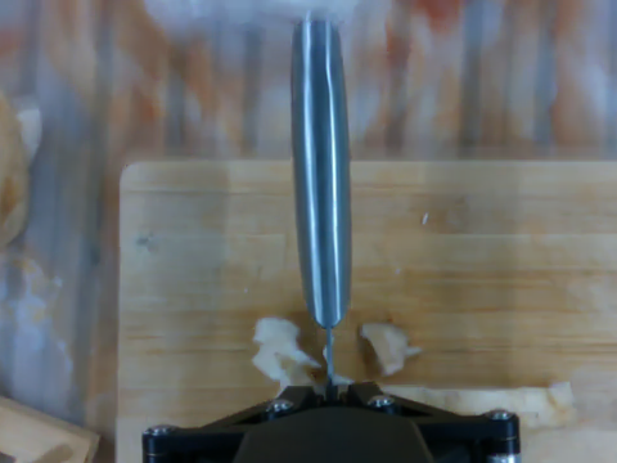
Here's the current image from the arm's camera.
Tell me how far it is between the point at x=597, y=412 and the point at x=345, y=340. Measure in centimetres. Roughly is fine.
The actual distance between the point at x=597, y=412 and the point at x=345, y=340 is close to 14 centimetres.
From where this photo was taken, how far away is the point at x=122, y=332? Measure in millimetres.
From the lens, the point at x=122, y=332 is about 300 millimetres away.
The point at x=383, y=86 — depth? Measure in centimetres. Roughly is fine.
Seen from the camera, the point at x=383, y=86 lies at a depth of 32 centimetres.
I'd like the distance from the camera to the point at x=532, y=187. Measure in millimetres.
The z-distance from the camera to the point at x=532, y=187 is 299 millimetres.
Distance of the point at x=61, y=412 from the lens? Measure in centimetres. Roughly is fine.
The point at x=61, y=412 appears at a camera distance of 32 centimetres.
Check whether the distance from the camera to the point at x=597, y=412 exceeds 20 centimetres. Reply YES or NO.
YES
